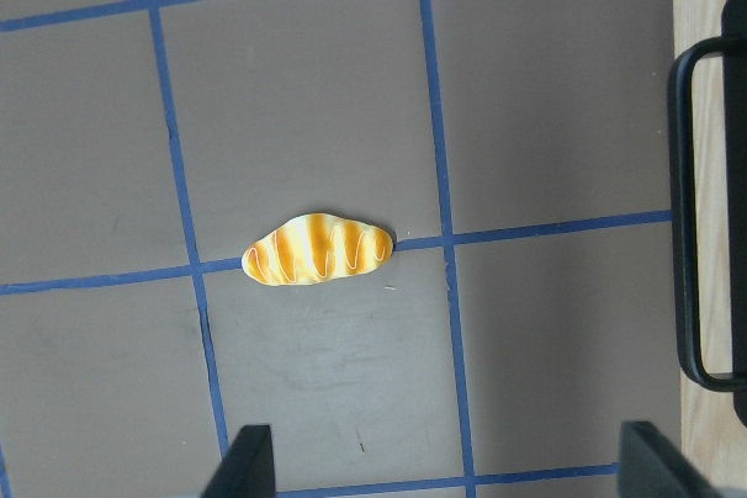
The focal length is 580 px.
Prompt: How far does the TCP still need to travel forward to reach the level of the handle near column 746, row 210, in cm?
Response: 17.2 cm along the approach axis.

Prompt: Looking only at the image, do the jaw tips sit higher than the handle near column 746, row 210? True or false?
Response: False.

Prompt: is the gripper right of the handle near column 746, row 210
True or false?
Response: false

